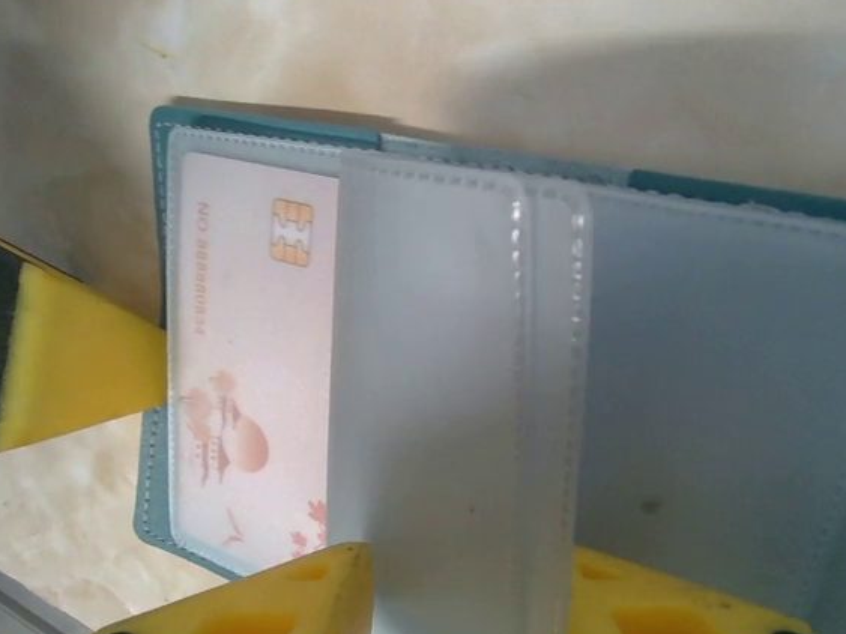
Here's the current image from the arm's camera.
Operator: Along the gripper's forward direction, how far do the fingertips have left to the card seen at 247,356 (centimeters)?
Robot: Approx. 4.0cm
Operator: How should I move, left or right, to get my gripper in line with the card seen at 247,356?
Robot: Left
